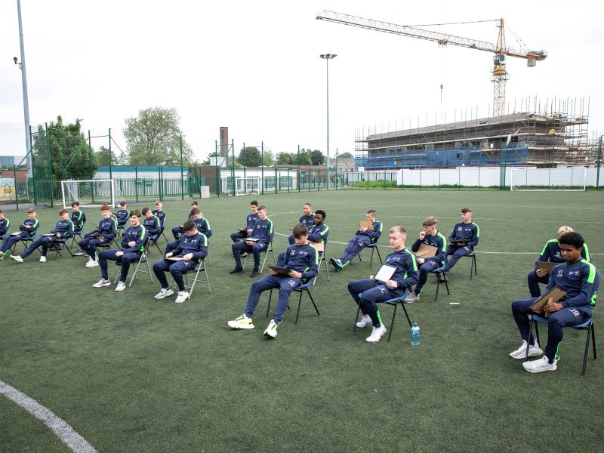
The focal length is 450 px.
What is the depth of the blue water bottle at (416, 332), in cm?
591.4
